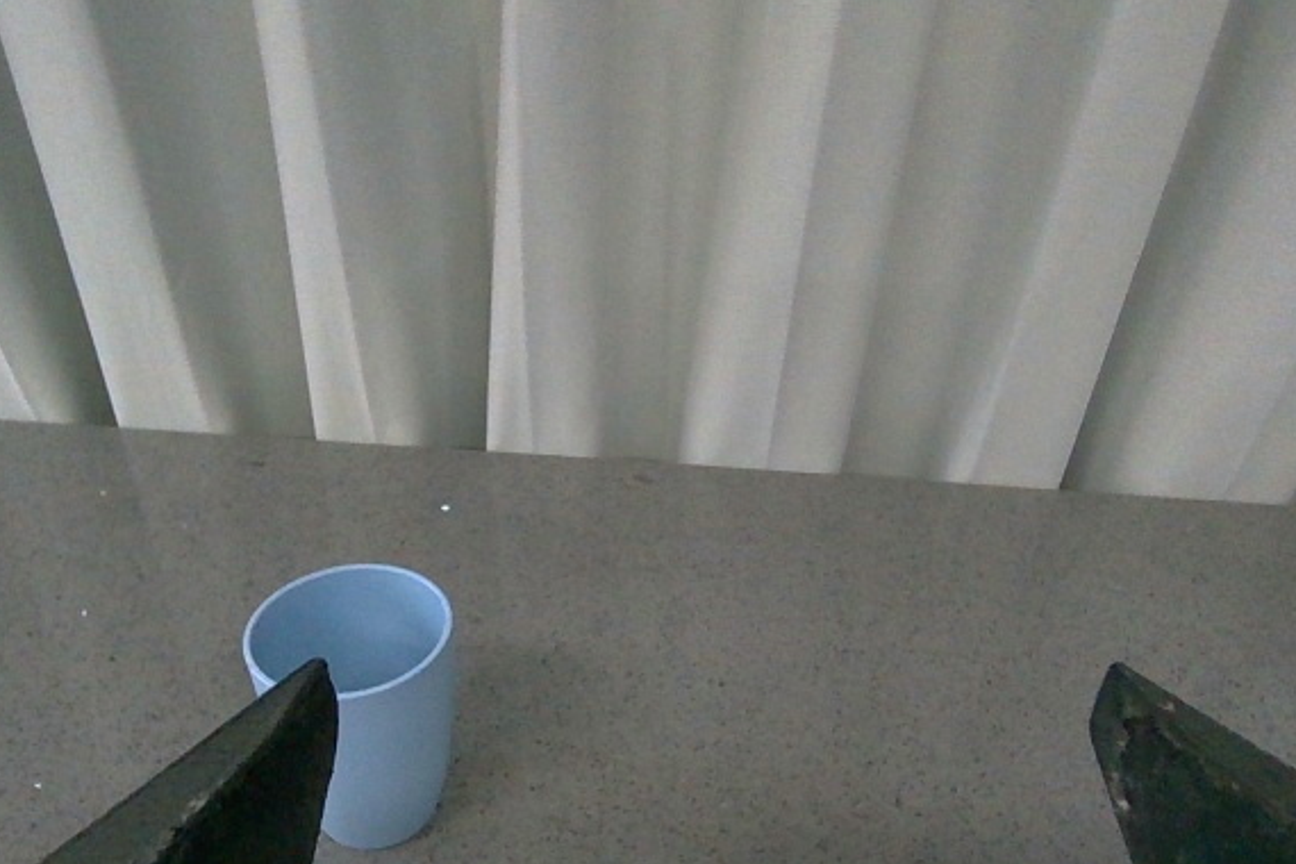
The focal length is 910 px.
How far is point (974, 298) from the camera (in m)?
0.615
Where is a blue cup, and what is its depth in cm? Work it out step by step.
Pixel: (374, 617)
Endpoints: (350, 565), (350, 844)
Size in the image = 844 - 565 = 279 px
True size ≈ 11.8 cm
Distance from the camera = focal length · true size / size in the image = 910 · 11.8 / 279 = 38.5 cm
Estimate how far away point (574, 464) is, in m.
0.691
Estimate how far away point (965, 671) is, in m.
0.501
